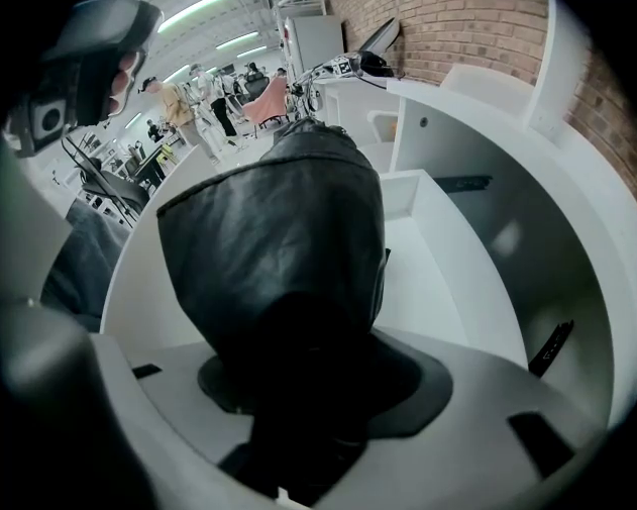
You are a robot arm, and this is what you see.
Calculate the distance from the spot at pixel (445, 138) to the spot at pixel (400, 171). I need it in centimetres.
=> About 9.3 cm.
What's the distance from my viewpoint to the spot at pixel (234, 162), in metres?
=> About 1.800 m.
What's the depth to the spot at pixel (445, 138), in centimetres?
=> About 15.5 cm.
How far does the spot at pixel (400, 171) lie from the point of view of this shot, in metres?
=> About 0.197 m.
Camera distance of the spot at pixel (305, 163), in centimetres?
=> About 7.2 cm.
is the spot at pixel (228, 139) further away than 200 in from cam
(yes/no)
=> No.
